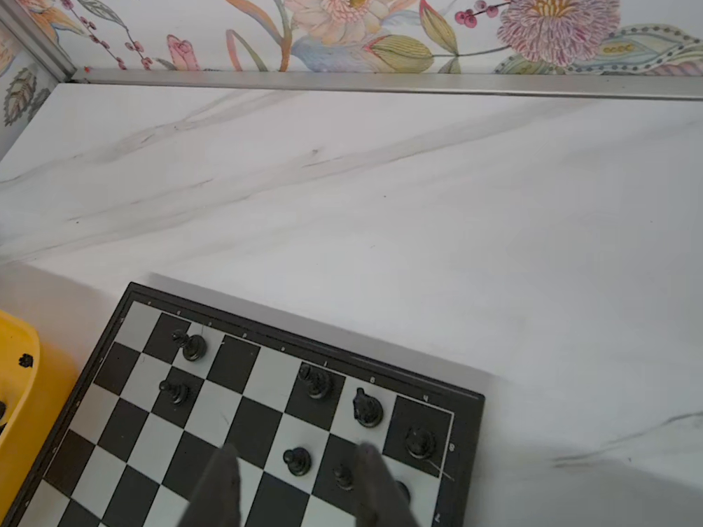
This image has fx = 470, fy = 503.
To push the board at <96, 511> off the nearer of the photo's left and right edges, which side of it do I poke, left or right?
right
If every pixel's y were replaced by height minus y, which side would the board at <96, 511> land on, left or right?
left
